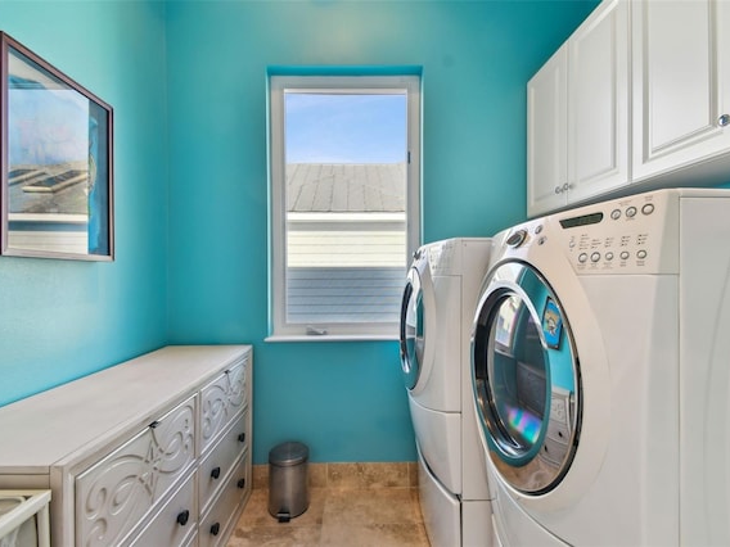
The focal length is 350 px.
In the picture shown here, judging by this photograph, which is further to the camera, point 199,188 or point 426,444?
point 199,188

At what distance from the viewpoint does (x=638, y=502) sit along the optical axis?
605 mm

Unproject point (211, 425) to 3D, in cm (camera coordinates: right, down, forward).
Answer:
(-60, 59, 134)

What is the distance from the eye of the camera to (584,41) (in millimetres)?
1416

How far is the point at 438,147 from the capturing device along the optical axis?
1914 mm

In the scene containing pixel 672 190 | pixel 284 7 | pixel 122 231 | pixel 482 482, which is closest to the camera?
pixel 672 190

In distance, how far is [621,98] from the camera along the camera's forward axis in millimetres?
1231

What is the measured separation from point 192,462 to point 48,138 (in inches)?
45.9

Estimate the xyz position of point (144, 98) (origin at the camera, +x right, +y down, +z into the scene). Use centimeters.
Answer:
(-108, -86, 169)

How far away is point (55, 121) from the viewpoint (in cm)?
113

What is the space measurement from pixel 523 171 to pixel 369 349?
4.26 ft

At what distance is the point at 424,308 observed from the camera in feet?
4.20

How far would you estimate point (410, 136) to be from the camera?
198 centimetres

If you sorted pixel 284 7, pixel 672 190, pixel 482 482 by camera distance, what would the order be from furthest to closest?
pixel 284 7
pixel 482 482
pixel 672 190

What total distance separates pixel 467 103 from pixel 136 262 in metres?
1.88

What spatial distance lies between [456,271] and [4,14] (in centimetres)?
156

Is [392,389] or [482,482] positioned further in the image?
[392,389]

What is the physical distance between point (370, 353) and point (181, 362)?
0.92 meters

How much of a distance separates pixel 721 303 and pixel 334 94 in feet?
6.29

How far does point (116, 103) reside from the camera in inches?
59.0

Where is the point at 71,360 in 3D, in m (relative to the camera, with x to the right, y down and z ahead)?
(-1.04, 0.31, 1.22)

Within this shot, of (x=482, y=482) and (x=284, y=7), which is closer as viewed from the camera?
(x=482, y=482)

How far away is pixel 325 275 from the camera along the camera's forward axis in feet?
6.61
